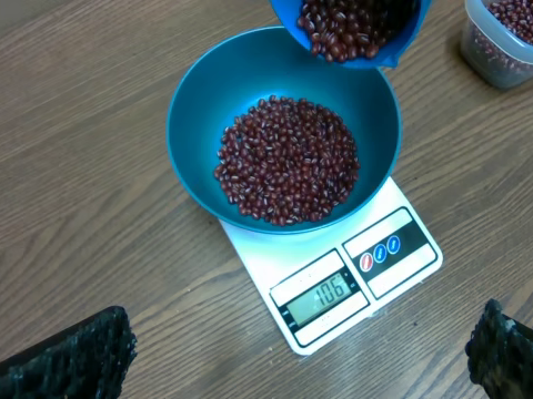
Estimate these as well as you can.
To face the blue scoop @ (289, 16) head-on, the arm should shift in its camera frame up.
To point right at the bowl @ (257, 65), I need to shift 4.5 cm left and 4.0 cm up.
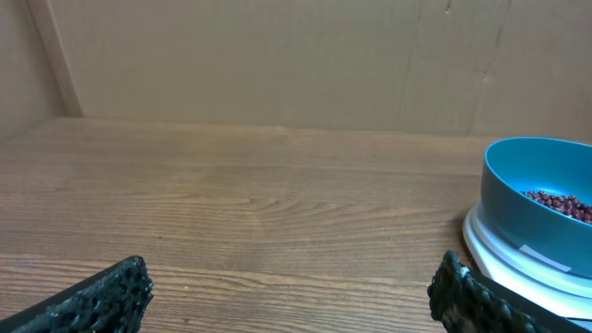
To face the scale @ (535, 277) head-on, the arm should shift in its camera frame down.
